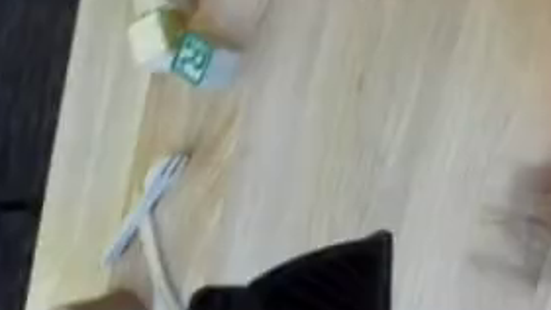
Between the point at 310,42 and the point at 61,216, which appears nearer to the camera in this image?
the point at 310,42

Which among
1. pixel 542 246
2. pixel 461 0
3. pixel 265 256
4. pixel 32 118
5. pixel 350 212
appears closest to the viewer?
pixel 542 246

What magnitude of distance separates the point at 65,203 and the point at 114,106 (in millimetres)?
94

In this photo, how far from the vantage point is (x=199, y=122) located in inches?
20.90

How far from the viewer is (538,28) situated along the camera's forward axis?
388 mm

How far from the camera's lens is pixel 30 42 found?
1.983m

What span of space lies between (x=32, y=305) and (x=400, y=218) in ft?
1.159

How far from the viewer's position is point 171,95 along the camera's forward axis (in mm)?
546

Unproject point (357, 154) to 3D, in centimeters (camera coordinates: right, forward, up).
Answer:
(5.3, 45.4, 0.1)

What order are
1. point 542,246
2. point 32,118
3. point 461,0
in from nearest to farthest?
point 542,246 → point 461,0 → point 32,118

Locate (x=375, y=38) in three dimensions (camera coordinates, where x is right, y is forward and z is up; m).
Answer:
(0.063, 0.448, 0.073)

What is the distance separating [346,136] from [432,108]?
0.203 ft

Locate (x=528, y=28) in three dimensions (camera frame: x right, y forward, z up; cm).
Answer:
(14.2, 39.1, 7.1)

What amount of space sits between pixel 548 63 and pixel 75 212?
0.392 metres

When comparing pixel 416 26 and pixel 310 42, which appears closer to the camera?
pixel 416 26

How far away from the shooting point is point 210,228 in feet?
1.719

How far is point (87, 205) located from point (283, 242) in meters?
0.189

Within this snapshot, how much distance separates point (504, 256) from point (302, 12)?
20.6 centimetres

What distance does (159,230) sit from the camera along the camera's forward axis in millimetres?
552

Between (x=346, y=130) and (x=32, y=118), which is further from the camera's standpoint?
(x=32, y=118)

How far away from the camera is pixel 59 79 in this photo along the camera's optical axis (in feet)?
6.304

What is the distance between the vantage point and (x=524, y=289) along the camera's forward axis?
1.274 ft

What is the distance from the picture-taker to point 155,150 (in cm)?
55.5
